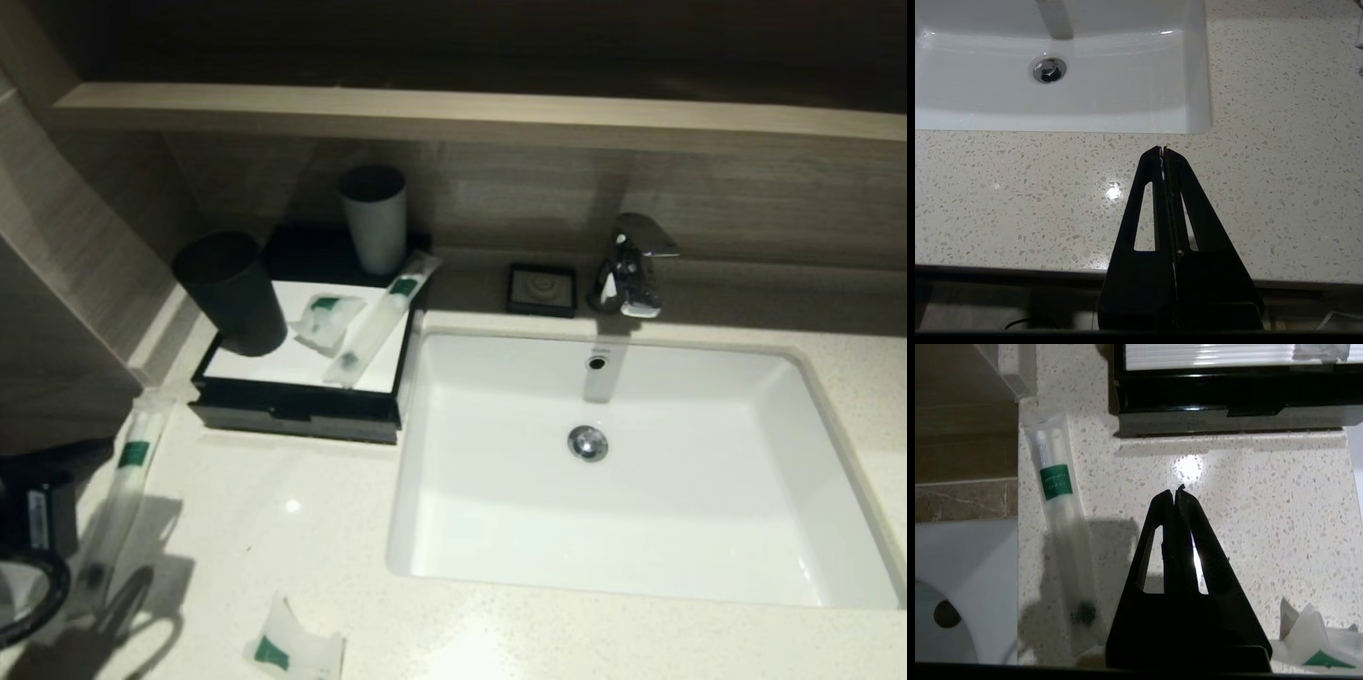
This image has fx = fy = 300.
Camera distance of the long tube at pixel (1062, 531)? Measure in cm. 26.1 centimetres
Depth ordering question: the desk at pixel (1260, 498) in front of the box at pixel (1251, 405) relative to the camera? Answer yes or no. No
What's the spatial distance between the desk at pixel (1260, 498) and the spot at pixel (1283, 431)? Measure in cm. 7.0 centimetres
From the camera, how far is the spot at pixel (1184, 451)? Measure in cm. 28.4 centimetres
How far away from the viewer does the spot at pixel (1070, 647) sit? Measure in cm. 25.4 centimetres
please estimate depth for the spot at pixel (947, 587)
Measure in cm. 49.9 centimetres
